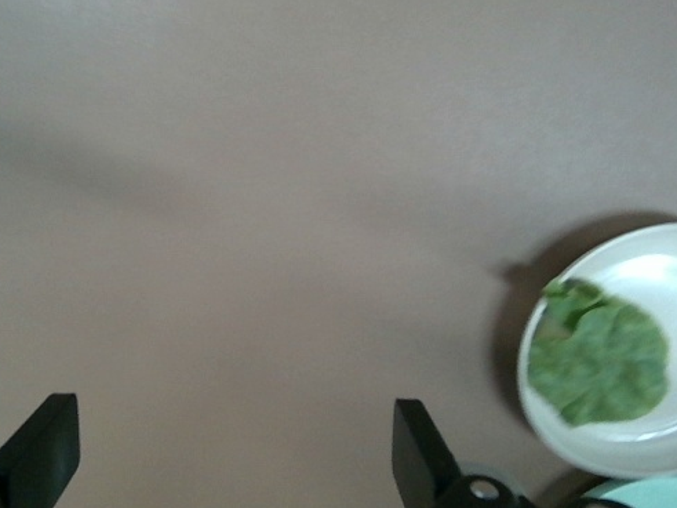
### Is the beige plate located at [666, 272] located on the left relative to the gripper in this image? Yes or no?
No

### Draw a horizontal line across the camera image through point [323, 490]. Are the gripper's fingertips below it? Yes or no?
No

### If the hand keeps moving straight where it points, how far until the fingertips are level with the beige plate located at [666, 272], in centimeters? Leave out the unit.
22.0

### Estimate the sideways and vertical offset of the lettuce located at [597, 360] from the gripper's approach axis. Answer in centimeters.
right: 24.3 / down: 5.6

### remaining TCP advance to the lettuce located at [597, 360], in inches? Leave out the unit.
8.3

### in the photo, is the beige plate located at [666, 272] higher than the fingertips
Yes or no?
Yes

